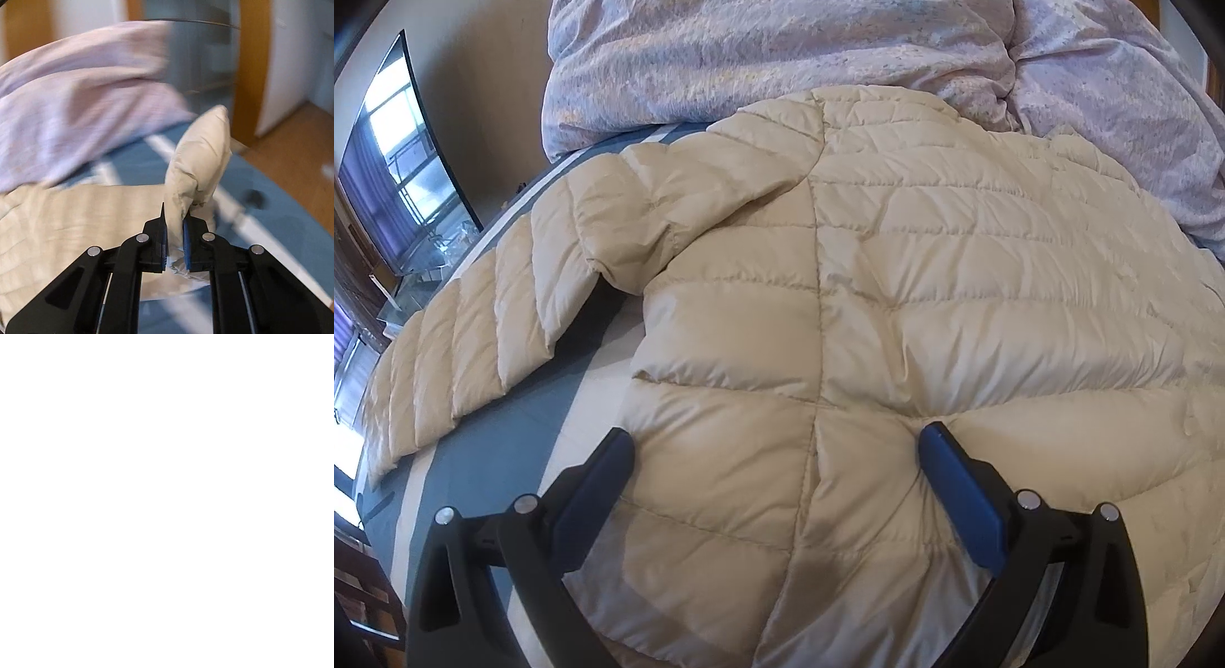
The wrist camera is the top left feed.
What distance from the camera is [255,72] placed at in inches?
33.62

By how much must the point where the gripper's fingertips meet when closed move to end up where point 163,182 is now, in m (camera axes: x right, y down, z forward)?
(-0.012, -0.015, 0.091)

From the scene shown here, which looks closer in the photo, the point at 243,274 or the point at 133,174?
the point at 243,274

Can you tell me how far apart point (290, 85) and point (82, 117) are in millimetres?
1697

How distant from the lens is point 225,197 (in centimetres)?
18.8

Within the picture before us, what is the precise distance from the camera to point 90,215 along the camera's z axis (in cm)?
17.1

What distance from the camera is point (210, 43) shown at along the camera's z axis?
0.759 metres

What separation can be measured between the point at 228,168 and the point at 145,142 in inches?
6.21

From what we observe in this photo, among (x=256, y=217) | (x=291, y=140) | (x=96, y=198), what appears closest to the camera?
(x=256, y=217)

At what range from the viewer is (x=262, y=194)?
180mm

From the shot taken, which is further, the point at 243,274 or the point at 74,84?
the point at 74,84

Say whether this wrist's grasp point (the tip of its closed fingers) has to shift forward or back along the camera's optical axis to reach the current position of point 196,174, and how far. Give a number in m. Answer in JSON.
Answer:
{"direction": "back", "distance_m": 0.024}

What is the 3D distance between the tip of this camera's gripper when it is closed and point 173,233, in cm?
3.1

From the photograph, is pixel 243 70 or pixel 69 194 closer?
pixel 69 194

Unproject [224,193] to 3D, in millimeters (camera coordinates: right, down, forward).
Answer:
(74, 34, 193)

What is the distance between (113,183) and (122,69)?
0.209m

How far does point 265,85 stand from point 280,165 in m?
0.630

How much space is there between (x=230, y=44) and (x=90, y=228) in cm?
129.2

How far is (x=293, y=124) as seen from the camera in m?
1.368

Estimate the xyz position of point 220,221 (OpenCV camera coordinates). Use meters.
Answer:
(0.061, 0.062, 0.167)

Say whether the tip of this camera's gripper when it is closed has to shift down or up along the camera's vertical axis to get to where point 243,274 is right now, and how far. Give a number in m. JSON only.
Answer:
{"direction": "down", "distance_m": 0.018}

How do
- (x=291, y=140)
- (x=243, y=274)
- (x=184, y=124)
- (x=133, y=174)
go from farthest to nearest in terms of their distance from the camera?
1. (x=291, y=140)
2. (x=184, y=124)
3. (x=133, y=174)
4. (x=243, y=274)

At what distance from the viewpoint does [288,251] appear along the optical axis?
0.122m

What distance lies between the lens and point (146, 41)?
0.852ft

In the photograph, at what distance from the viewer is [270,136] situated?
127.4 centimetres

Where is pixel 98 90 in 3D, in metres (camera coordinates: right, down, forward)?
(-0.122, -0.133, 0.237)

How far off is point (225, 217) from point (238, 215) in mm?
16
